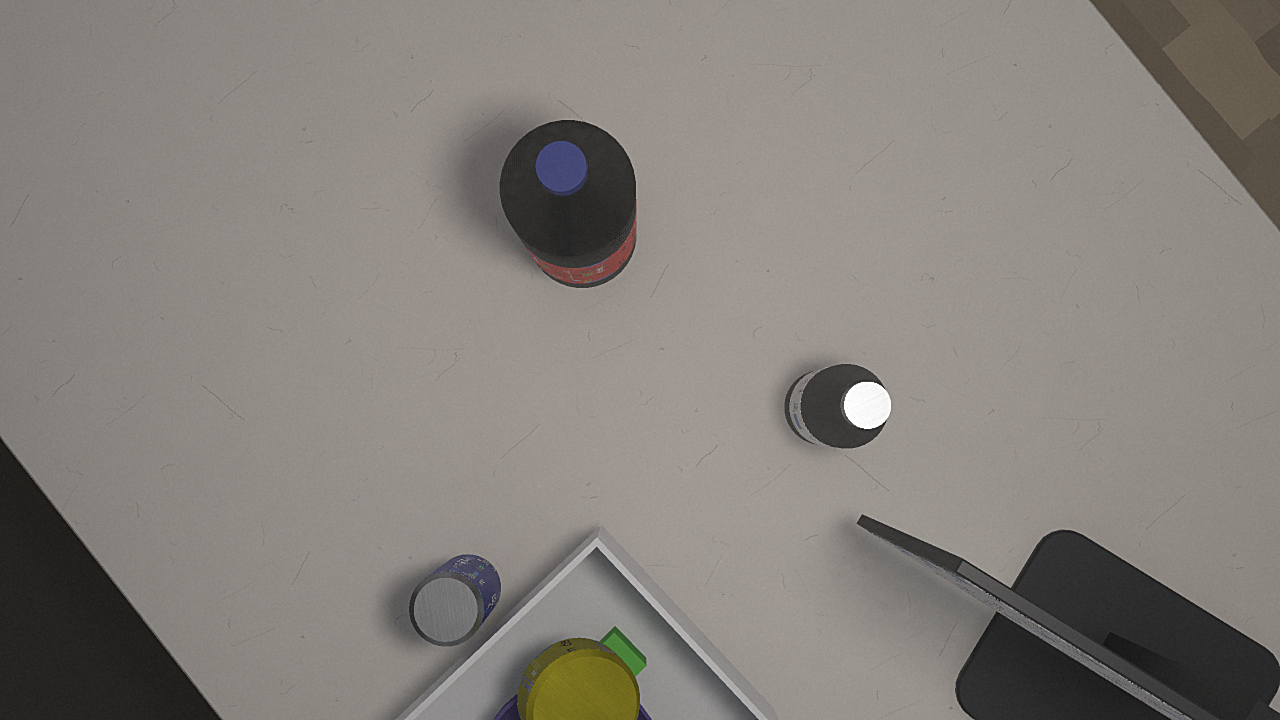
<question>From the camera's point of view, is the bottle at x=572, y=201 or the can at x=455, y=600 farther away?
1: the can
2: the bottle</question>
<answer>1</answer>
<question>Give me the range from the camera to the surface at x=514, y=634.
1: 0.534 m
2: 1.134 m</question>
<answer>2</answer>
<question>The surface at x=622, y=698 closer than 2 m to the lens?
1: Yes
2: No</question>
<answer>1</answer>
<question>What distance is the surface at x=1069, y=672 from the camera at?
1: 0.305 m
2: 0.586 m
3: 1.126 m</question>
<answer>3</answer>
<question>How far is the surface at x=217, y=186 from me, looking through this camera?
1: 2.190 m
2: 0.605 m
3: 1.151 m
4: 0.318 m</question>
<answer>3</answer>
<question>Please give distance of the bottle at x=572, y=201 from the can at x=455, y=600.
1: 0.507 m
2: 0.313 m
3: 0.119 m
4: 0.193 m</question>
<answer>2</answer>
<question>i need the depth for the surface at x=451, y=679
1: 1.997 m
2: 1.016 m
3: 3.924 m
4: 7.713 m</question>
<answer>2</answer>
